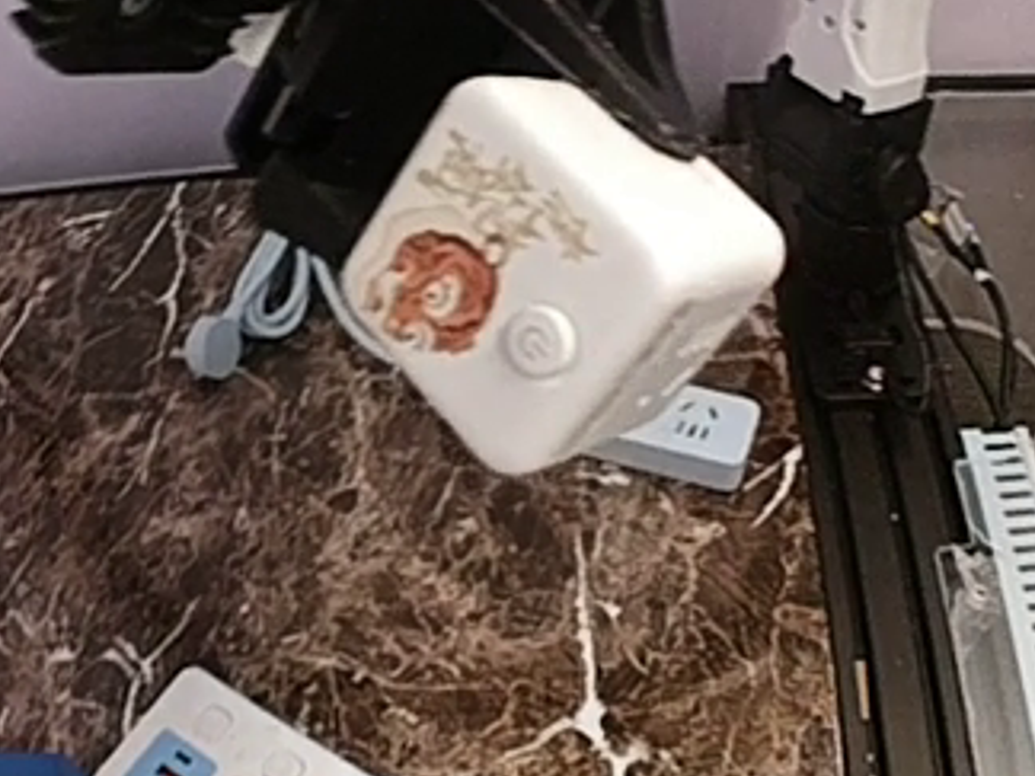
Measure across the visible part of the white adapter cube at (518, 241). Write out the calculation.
Real size ≈ 6.4 cm
Endpoints: (417, 151), (680, 385)
Size in the image = √((680 − 417)² + (385 − 151)²) = 352 px
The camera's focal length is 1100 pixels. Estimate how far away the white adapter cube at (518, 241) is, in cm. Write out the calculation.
Distance from the camera = focal length × real size ÷ size in the image = 1100 × 6.4 ÷ 352 = 20.0 cm
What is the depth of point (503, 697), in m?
0.481
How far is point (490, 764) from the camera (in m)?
0.459
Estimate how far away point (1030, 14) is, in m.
0.708
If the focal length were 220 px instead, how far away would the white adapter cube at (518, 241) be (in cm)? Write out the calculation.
Distance from the camera = focal length × real size ÷ size in the image = 220 × 6.4 ÷ 352 = 4.0 cm
